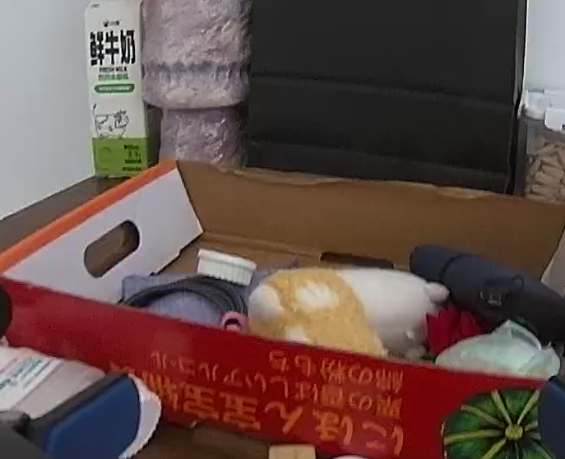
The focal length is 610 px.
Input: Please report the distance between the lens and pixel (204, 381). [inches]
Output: 11.3in
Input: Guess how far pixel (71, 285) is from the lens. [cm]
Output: 38.7cm
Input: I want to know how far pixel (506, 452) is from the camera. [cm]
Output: 24.3cm
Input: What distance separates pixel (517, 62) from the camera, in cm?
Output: 47.7cm
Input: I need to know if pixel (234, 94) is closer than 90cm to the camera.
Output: Yes
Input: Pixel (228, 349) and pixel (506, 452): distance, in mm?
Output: 133mm
